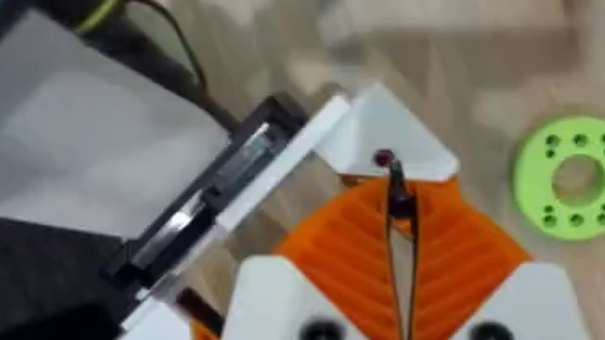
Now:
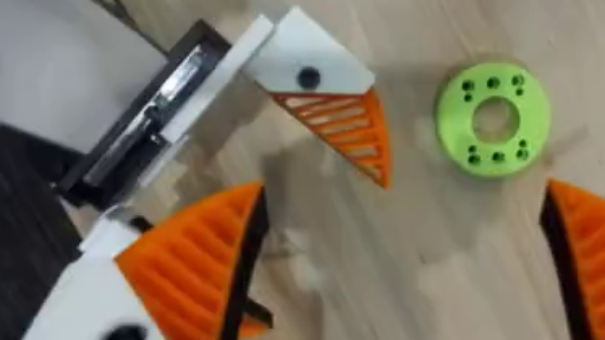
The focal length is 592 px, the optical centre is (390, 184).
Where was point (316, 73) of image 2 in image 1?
[393, 157]
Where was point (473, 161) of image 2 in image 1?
[548, 221]
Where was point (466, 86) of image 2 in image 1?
[550, 141]
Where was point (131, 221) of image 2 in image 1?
[179, 295]
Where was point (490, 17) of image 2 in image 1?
[585, 65]
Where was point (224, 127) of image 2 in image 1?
hidden
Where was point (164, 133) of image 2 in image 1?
[218, 219]
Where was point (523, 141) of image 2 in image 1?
out of view
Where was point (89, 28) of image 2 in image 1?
[150, 122]
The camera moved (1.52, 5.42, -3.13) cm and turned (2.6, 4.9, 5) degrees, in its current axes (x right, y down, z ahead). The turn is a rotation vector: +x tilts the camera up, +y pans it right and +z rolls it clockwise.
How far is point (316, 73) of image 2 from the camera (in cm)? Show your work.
Match in image 1: (393, 157)
Lens distortion: small
Corrected for the turn = (393, 157) rotated by (-2.6, -4.9, -5) degrees = (341, 186)
Parallax in y = 186 − 73 = 113 px
Pixels from centre = 186 − 184 = 2 px
Depth = (focal length × move down − pixels from centre × move ahead) ÷ parallax = (592 × 5.42 − 2 × (-3.13)) ÷ 113 = (3208.64 − (-6.26)) ÷ 113 = 3214.9 ÷ 113 = 28.5 cm
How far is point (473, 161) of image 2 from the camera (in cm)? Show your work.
Match in image 1: (548, 221)
Lens distortion: small
Corrected for the turn = (548, 221) rotated by (-2.6, -4.9, -5) degrees = (499, 236)
Parallax in y = 236 − 161 = 75 px
Pixels from centre = 236 − 184 = 52 px
Depth = (focal length × move down − pixels from centre × move ahead) ÷ parallax = (592 × 5.42 − 52 × (-3.13)) ÷ 75 = (3208.64 − (-162.76)) ÷ 75 = 3371.4 ÷ 75 = 45.0 cm
